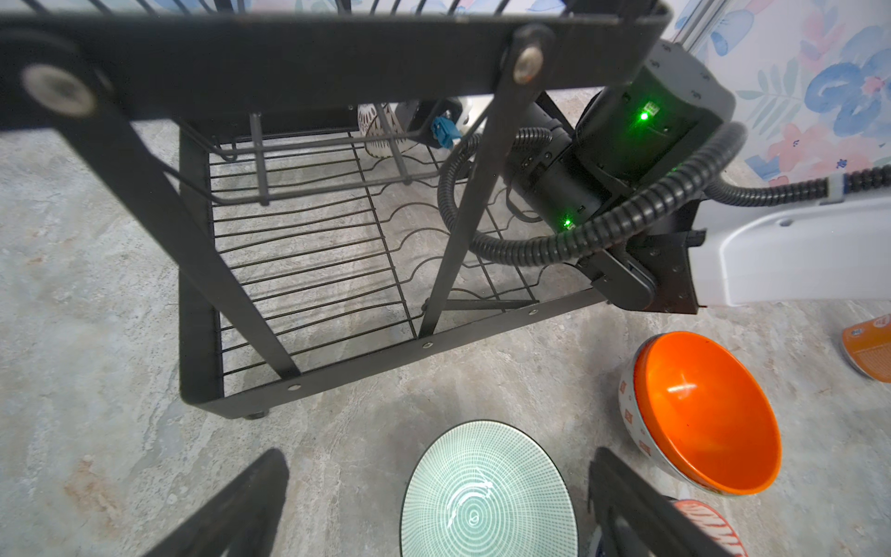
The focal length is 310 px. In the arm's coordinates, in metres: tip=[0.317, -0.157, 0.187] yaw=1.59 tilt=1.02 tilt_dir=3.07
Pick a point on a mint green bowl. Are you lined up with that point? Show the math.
Mint green bowl: at (487, 501)
Where the gripper would land if lowered straight down: (401, 479)
Gap right in the picture ≈ 0.065 m
Gap up in the picture ≈ -0.014 m
Picture right, in the arm's axes = (cos(yaw), sin(yaw)) = (cos(1.59), sin(1.59)) = (-0.019, 1.000)
Picture up, in the arm's axes = (-sin(yaw), cos(yaw)) = (-1.000, -0.019)
Move = gap right × picture right + gap up × picture up = 0.065 × (-0.019, 1.000) + (-0.014) × (-1.000, -0.019) = (0.013, 0.065) m
Goal = tip + move = (0.317, -0.157) + (0.013, 0.065) = (0.330, -0.092) m
Length of the move = √(0.013² + 0.065²) = 0.066 m
Lined up (within 0.02 m)? 0.066 ≥ 0.02, so no
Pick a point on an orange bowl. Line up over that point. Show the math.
Orange bowl: at (706, 412)
Where the gripper would land if lowered straight down: (401, 479)
Gap right in the picture ≈ 0.266 m
Gap up in the picture ≈ 0.045 m
Picture right, in the arm's axes = (cos(yaw), sin(yaw)) = (cos(1.59), sin(1.59)) = (-0.019, 1.000)
Picture up, in the arm's axes = (-sin(yaw), cos(yaw)) = (-1.000, -0.019)
Move = gap right × picture right + gap up × picture up = 0.266 × (-0.019, 1.000) + 0.045 × (-1.000, -0.019) = (-0.050, 0.265) m
Goal = tip + move = (0.317, -0.157) + (-0.050, 0.265) = (0.267, 0.108) m
Length of the move = √((-0.050)² + 0.265²) = 0.270 m
Lined up to begin with (within 0.02 m)? 0.270 ≥ 0.02, so no
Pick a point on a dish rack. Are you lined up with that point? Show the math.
Dish rack: at (332, 285)
Where the gripper would land if lowered straight down: (401, 479)
Gap right in the picture ≈ -0.076 m
Gap up in the picture ≈ 0.154 m
Picture right, in the arm's axes = (cos(yaw), sin(yaw)) = (cos(1.59), sin(1.59)) = (-0.019, 1.000)
Picture up, in the arm's axes = (-sin(yaw), cos(yaw)) = (-1.000, -0.019)
Move = gap right × picture right + gap up × picture up = -0.076 × (-0.019, 1.000) + 0.154 × (-1.000, -0.019) = (-0.153, -0.079) m
Goal = tip + move = (0.317, -0.157) + (-0.153, -0.079) = (0.164, -0.236) m
Length of the move = √((-0.153)² + (-0.079)²) = 0.172 m
Lined up (within 0.02 m)? 0.172 ≥ 0.02, so no
